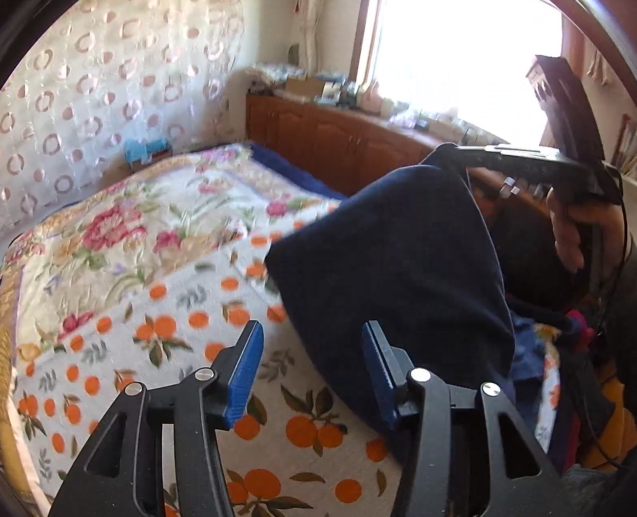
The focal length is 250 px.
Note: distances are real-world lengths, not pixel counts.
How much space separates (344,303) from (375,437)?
0.366 ft

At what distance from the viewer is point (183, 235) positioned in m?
0.666

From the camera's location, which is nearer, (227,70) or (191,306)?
(191,306)

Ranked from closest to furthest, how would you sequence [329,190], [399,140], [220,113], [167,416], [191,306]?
1. [167,416]
2. [191,306]
3. [329,190]
4. [399,140]
5. [220,113]

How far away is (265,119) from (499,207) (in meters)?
1.690

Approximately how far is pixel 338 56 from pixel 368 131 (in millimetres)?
856

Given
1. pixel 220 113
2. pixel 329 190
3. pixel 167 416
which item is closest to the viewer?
pixel 167 416

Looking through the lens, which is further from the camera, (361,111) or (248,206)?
(361,111)

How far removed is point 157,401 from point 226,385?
0.027 metres

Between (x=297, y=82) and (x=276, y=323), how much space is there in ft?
5.614

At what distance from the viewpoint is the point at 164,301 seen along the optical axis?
0.216 meters

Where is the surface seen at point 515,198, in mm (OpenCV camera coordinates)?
(522, -164, 497)

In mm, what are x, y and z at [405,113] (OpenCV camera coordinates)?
(498, -830, 1189)

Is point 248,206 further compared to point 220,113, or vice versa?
point 220,113

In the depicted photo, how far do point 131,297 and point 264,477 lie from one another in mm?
213

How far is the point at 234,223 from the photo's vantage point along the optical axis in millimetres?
739

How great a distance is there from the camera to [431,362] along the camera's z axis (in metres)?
0.147

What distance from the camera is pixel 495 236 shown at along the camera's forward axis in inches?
23.69

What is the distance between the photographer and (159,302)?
0.702ft

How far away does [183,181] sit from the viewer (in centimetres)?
89.1

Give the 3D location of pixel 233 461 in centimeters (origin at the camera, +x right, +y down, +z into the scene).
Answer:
(-5.9, 14.3, 12.5)

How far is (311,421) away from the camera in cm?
16.0

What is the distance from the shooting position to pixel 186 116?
138.9 centimetres
